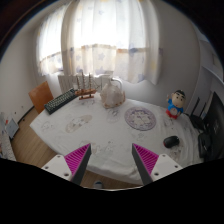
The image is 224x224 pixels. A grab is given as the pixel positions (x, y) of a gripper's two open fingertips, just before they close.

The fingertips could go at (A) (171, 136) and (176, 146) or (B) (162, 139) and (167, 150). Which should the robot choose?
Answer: A

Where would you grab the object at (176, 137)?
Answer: [[171, 135], [175, 147]]

